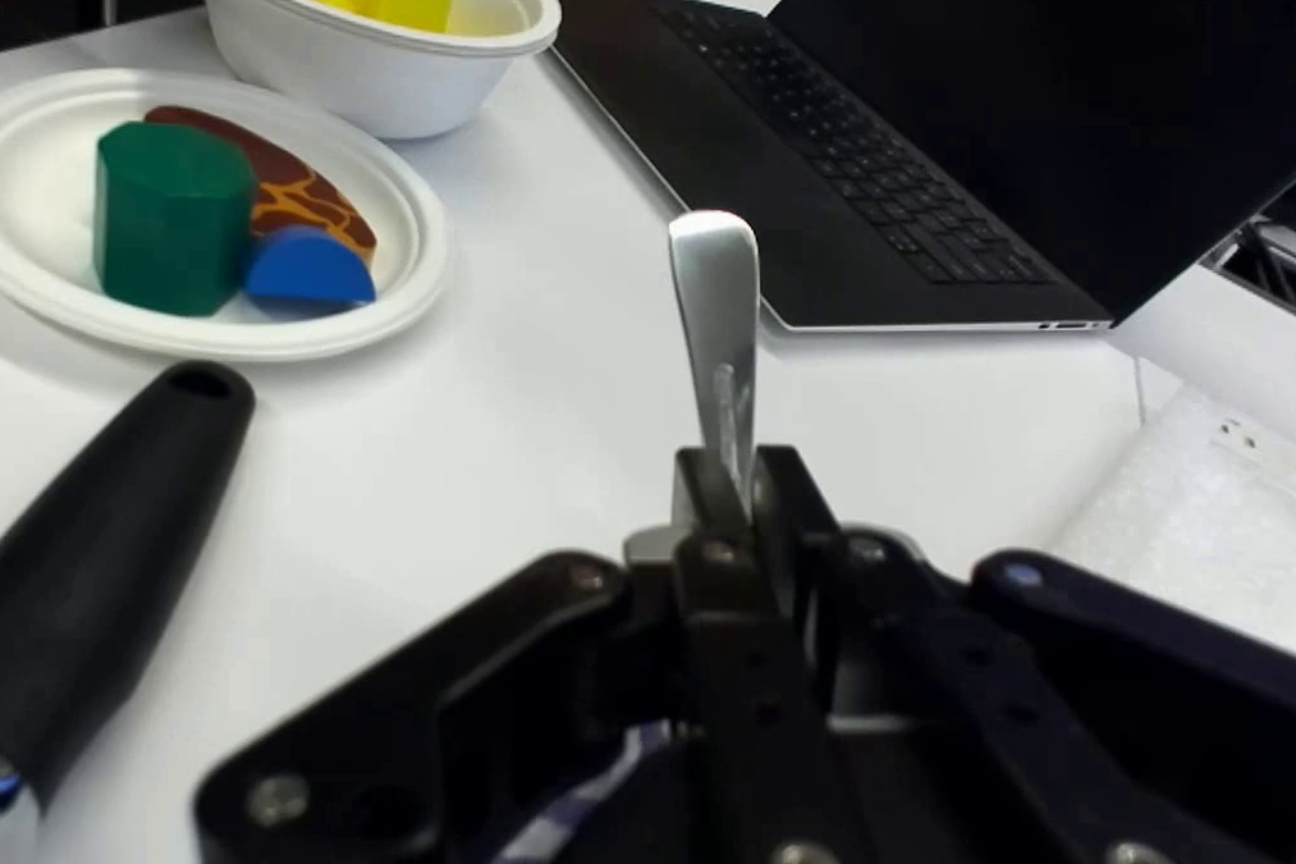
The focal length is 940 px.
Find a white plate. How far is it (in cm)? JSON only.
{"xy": [13, 170], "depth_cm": 28.1}
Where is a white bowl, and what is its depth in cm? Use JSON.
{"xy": [399, 78], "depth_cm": 34.0}
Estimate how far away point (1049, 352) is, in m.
0.458
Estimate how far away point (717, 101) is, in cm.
52.7
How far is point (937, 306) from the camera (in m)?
0.428
